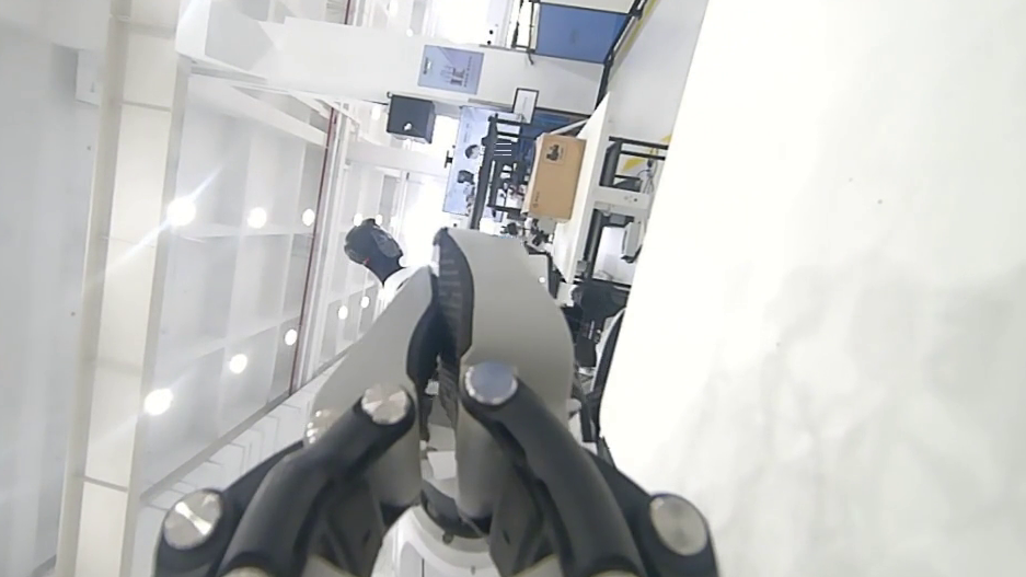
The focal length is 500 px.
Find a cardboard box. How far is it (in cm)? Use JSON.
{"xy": [551, 193], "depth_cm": 164.6}
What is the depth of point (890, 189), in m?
0.219
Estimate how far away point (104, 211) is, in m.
3.487
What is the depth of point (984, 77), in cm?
18.2
